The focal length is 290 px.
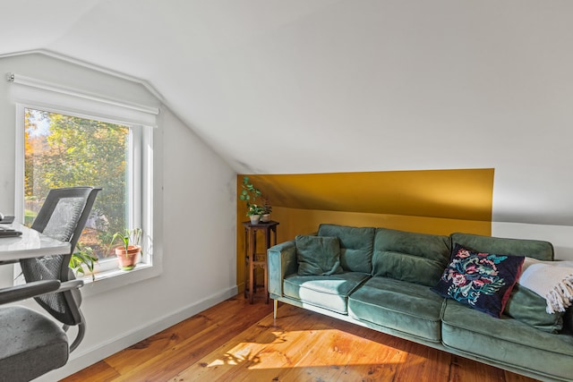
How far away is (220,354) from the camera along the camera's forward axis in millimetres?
2168

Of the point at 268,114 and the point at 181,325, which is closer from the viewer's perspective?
the point at 268,114

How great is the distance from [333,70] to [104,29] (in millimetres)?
1213

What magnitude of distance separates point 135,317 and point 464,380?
7.93 ft

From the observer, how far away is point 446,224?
272cm

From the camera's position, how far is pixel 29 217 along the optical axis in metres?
1.84

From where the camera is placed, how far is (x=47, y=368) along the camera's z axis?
2.84 ft

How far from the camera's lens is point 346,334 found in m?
2.44

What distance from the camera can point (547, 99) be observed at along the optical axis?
1369mm

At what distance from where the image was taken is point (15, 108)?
67.2 inches

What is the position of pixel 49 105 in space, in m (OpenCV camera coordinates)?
(-1.49, -0.54, 1.82)

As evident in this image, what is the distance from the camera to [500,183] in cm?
204

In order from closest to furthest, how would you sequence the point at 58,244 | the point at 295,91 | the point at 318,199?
the point at 58,244
the point at 295,91
the point at 318,199

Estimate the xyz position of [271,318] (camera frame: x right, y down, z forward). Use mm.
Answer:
(-140, 1201, 2732)

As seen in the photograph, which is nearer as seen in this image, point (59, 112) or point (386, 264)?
point (59, 112)

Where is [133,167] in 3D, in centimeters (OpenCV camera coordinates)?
(-128, -20, 243)

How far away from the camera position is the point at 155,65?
195 centimetres

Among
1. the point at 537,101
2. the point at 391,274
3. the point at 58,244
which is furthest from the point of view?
the point at 391,274

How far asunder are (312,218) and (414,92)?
6.89 feet

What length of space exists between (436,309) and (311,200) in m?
1.62

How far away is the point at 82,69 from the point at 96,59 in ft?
0.62

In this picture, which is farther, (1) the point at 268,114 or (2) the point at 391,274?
(2) the point at 391,274

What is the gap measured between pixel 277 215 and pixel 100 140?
2.09 meters
